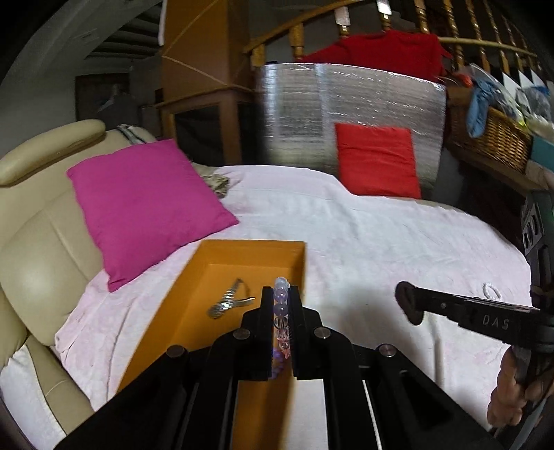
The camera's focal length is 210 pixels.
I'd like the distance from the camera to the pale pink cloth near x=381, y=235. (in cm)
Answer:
48.1cm
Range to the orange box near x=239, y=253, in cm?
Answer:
39.5cm
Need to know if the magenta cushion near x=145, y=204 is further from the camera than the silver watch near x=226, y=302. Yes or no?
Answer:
yes
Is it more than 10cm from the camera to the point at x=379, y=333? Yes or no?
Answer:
yes
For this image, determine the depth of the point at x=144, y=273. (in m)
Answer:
0.409m
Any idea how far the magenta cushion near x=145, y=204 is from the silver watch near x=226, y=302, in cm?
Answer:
31.2cm
